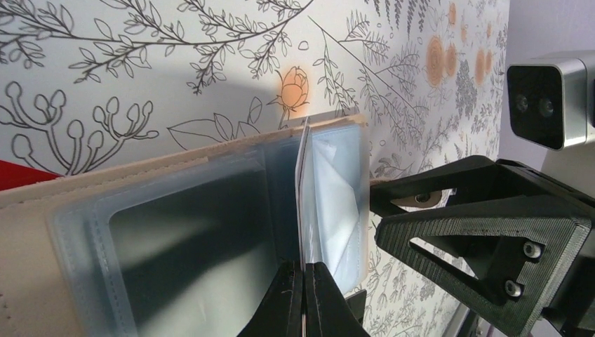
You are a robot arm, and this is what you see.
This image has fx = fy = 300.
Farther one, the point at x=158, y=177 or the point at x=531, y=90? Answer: point at x=531, y=90
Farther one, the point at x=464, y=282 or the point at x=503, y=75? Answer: point at x=503, y=75
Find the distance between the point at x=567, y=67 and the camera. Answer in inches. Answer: 5.2
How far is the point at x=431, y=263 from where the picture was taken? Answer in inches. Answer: 5.8
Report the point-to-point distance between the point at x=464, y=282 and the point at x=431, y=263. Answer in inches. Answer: 0.7
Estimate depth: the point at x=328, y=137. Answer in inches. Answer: 5.5
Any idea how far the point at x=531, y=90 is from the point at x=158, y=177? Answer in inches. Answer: 7.0
